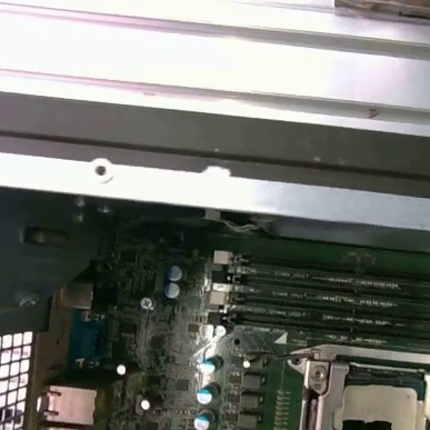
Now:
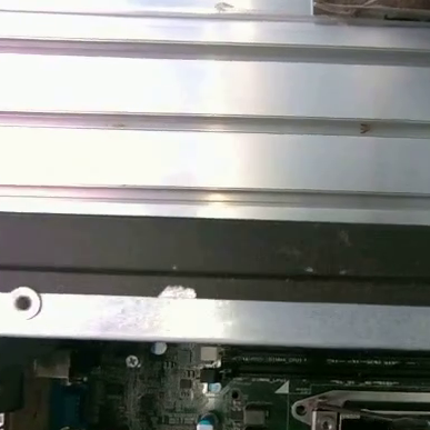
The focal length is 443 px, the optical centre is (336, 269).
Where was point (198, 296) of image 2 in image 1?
[232, 174]
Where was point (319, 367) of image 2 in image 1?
[316, 322]
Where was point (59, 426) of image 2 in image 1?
[76, 356]
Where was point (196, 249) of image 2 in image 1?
[233, 139]
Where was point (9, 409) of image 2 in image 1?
[37, 329]
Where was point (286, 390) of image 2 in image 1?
[284, 341]
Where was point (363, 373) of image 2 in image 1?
[355, 330]
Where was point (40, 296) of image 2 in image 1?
[113, 166]
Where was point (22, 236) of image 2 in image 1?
[104, 120]
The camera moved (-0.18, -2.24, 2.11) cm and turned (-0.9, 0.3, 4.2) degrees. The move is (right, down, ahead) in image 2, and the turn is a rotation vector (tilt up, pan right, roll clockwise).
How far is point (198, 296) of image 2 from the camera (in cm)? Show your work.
Same point in image 1: (232, 174)
Lens distortion: small
Without the rotation = (232, 174) rotated by (0.9, -0.3, -4.2) degrees = (222, 175)
Shift in y = 175 - 296 = -121 px
Pixels from centre = 175 - 269 = -94 px
Depth = (focal length · move down - pixels from centre · move ahead) / shift = (443 · (-2.24) - (-94) · 2.11) / (-121) = (-992.32 - (-198.34)) / (-121) = -793.98 / (-121) = 6.6 cm
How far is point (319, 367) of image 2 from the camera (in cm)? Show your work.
Same point in image 1: (316, 322)
Lens distortion: small
Without the rotation = (316, 322) rotated by (0.9, -0.3, -4.2) degrees = (317, 316)
Shift in y = 316 - 367 = -51 px
Pixels from centre = 316 - 269 = 47 px
Depth = (focal length · move down - pixels from centre · move ahead) / shift = (443 · (-2.24) - 47 · 2.11) / (-51) = (-992.32 - 99.17) / (-51) = -1091.49 / (-51) = 21.4 cm
